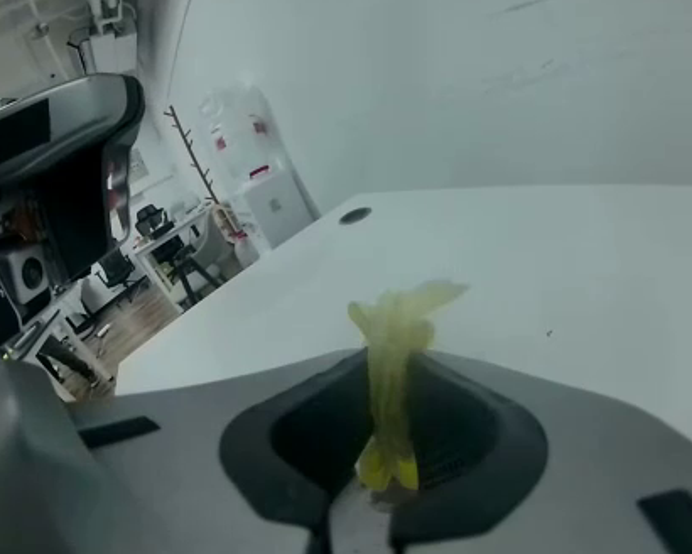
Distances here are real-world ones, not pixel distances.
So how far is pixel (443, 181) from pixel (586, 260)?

Close to 58.4 cm.

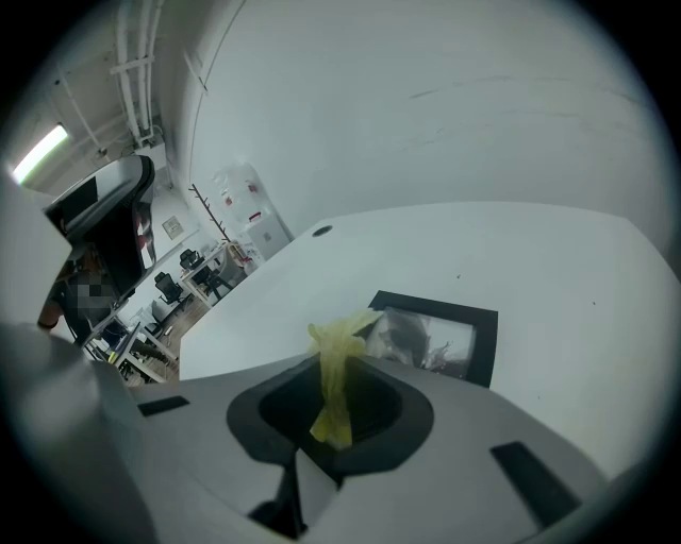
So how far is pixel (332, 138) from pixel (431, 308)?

Close to 77.9 cm.

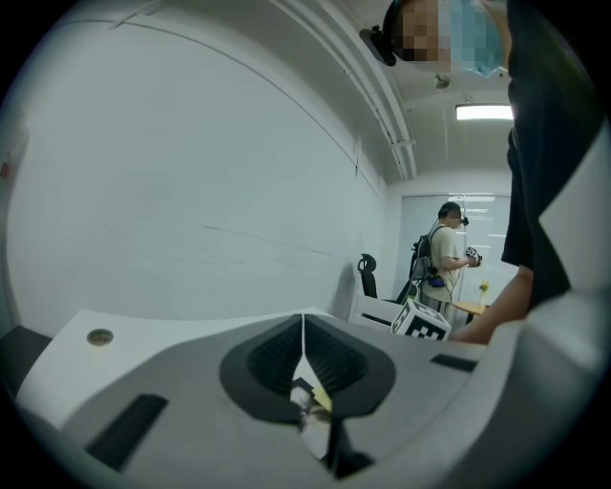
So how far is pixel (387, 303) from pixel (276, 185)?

Close to 96.8 cm.

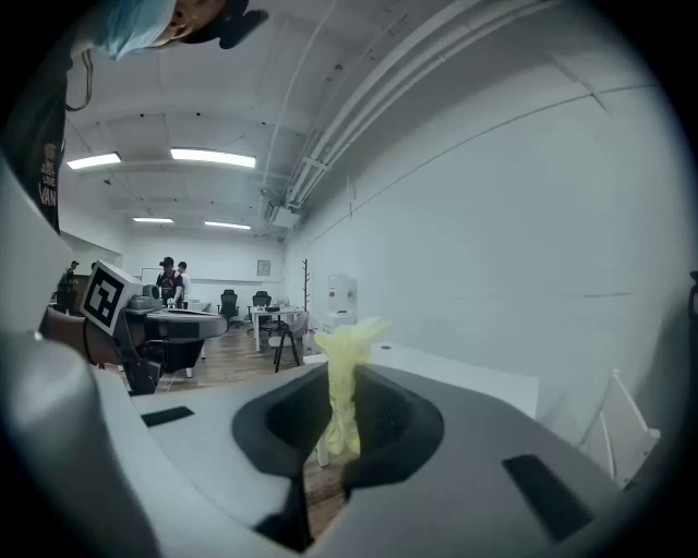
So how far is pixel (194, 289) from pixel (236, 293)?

Close to 135.7 cm.

